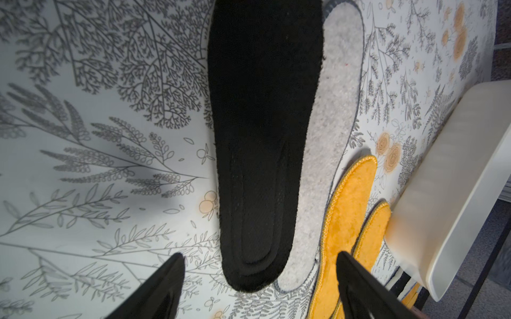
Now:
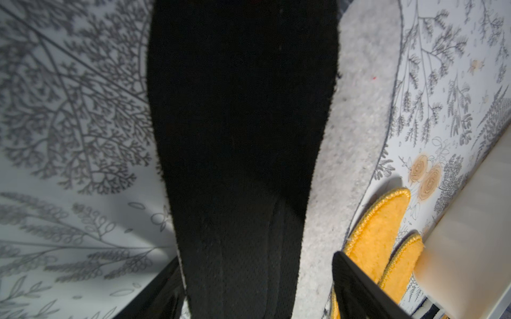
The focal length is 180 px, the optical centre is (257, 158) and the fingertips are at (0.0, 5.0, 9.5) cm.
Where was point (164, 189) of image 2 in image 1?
[207, 130]
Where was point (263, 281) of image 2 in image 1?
[270, 215]
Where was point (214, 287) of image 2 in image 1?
[236, 215]
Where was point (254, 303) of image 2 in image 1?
[264, 235]
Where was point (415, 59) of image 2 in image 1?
[374, 56]
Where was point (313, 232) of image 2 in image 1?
[306, 181]
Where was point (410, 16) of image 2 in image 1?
[369, 25]
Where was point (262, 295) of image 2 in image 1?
[269, 229]
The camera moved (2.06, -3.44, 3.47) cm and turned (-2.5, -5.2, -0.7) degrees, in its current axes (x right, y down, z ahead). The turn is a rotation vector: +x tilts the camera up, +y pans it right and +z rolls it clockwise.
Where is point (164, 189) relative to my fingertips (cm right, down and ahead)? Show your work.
Match in image 1: (207, 130)
Lens distortion: small, but non-square pixels can throw off triangulation
Depth ≈ 8.0 cm
Right of the camera = (x - centre x) · depth / focal length = (164 - 257) · 8.0 / 180 = -4.1 cm
Down from the camera = (y - centre y) · depth / focal length = (189 - 158) · 8.0 / 180 = 1.4 cm
Offset = (right, down, depth) - fingertips = (-4.1, 1.4, 8.0) - (0.0, 5.0, 9.5) = (-4.1, -3.6, -1.5) cm
Between the fingers? no
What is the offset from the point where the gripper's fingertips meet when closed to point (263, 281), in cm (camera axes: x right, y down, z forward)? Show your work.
Match in image 1: (270, 215)
Lens distortion: small
With the camera's turn undone = (270, 215) rotated by (2.5, 5.2, 0.7) degrees = (286, 207)
Disparity in y = 207 - 281 = -74 px
Pixels from centre = 207 - 158 = 49 px
Depth = (focal length · move down - pixels from centre · move ahead) / disparity = (180 · (-3.44) - 49 · 3.47) / (-74) = (-619.2 - 170.03) / (-74) = -789.23 / (-74) = 10.7 cm
Right of the camera ≈ 0.3 cm
Down from the camera ≈ 6.9 cm
Offset = (right, down, depth) - fingertips = (0.3, 6.9, 10.7) - (0.0, 5.0, 9.5) = (0.3, 1.9, 1.2) cm
Between the fingers? no
